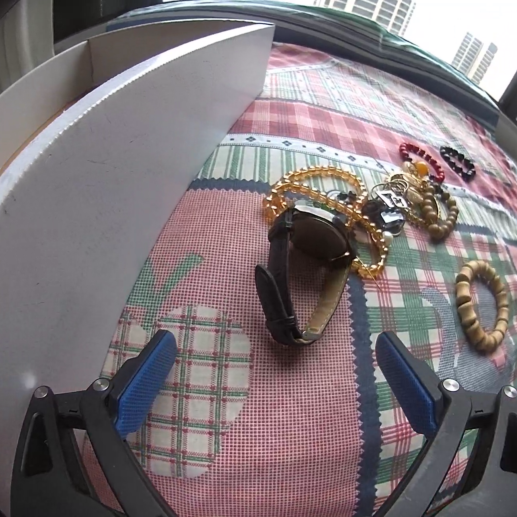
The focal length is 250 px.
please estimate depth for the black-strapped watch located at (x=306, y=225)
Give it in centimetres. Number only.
13

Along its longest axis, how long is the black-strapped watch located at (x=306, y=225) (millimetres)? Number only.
74

